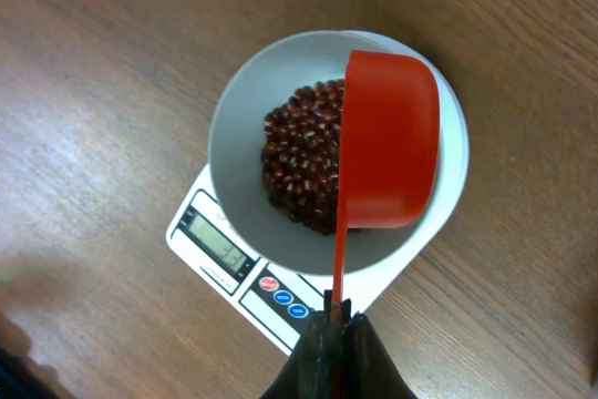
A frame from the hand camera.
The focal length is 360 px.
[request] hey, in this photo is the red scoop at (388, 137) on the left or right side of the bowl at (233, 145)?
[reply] Right
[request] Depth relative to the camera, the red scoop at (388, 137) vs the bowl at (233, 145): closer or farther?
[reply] Closer
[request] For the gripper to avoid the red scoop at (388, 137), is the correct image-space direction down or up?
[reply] Down
